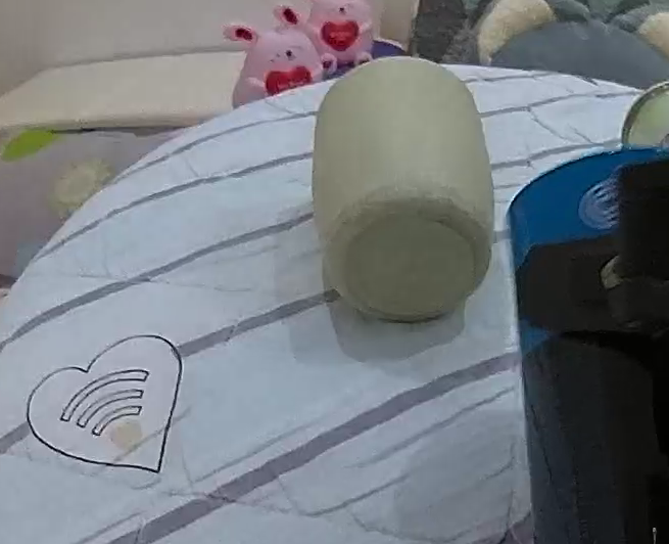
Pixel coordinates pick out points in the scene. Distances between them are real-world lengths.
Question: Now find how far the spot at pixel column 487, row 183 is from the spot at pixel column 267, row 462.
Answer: About 13.2 centimeters.

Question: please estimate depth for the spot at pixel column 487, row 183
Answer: About 23.8 centimeters.

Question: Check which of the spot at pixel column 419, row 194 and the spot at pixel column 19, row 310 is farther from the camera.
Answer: The spot at pixel column 19, row 310.

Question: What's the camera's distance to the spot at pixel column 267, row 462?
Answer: About 19.2 centimeters.

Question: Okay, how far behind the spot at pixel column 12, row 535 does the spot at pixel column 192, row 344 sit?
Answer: About 6.3 centimeters.

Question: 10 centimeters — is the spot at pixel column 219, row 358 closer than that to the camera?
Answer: No.

